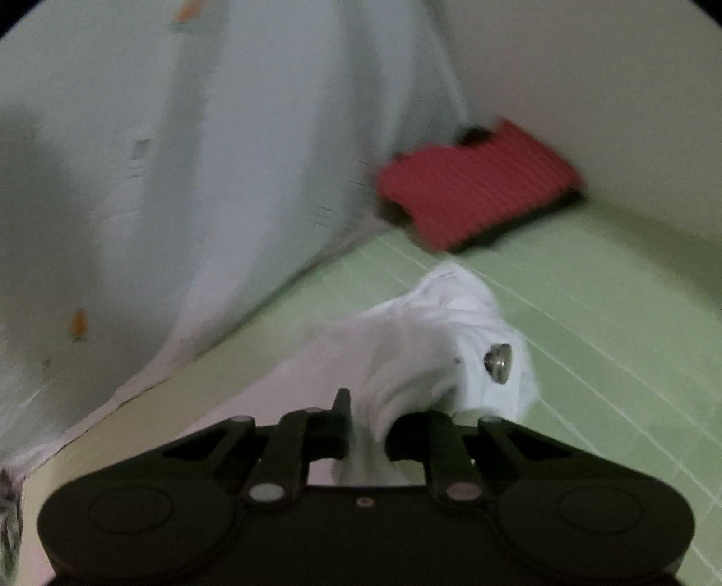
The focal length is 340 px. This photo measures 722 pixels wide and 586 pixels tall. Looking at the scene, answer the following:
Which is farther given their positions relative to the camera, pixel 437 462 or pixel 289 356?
pixel 289 356

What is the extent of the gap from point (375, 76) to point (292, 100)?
6.06 inches

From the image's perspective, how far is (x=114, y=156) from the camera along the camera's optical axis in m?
0.319

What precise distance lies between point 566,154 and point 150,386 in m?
0.801

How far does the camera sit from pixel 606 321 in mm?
262

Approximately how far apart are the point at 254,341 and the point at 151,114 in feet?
1.189

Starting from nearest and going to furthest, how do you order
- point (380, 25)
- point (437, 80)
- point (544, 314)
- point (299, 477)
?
point (299, 477) < point (544, 314) < point (380, 25) < point (437, 80)

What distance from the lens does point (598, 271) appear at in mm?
311

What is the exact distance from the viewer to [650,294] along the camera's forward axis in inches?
10.05

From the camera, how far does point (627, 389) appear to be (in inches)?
8.06

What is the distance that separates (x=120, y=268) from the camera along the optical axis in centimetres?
40.9

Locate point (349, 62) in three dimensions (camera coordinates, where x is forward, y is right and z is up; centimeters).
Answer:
(41.2, -2.7, 38.6)

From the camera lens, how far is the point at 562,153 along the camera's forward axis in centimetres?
42.5

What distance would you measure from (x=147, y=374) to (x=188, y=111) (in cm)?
44.3

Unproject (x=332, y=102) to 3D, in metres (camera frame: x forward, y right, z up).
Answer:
(0.439, -0.053, 0.323)

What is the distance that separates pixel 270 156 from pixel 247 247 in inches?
5.73

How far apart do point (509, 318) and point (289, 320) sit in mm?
301

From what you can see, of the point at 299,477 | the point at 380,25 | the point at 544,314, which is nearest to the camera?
the point at 299,477

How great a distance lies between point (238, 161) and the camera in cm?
42.3

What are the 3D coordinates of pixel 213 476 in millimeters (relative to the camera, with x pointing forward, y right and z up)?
(58, -32, -34)

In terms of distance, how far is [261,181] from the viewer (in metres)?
0.452

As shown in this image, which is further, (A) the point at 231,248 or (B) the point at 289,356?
(A) the point at 231,248

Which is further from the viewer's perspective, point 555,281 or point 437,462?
point 555,281
